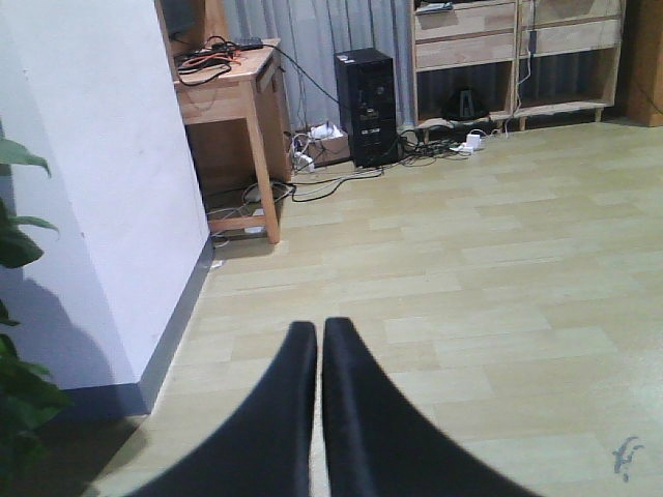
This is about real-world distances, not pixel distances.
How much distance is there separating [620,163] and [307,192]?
155.6cm

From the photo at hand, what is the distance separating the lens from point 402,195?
8.277 feet

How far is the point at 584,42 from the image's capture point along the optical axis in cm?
291.7

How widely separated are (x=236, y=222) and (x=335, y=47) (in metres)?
1.67

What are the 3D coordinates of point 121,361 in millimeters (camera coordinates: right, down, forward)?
(-495, 339, 1309)

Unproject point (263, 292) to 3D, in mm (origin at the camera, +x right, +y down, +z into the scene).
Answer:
(-198, 237, 1872)

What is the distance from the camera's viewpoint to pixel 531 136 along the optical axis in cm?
307.5

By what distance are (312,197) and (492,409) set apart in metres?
1.58

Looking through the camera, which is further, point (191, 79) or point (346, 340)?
point (191, 79)

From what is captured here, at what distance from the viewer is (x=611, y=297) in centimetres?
159.9

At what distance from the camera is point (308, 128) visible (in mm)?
3176

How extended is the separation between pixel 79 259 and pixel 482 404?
3.353ft

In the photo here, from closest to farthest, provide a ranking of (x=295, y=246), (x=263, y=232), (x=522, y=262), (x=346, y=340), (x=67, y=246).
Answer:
(x=346, y=340)
(x=67, y=246)
(x=522, y=262)
(x=295, y=246)
(x=263, y=232)

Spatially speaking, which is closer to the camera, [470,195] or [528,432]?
[528,432]

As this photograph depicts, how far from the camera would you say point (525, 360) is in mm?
1395

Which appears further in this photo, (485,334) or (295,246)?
(295,246)

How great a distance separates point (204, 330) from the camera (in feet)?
5.58

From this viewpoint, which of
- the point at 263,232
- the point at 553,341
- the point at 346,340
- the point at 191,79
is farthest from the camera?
the point at 263,232

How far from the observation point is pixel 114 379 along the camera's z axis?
133.1 centimetres

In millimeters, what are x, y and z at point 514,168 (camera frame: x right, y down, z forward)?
(1008, -305, 2656)

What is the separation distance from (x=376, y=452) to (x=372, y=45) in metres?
3.47

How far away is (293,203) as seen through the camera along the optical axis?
2.61 m

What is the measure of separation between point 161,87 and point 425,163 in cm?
160.7
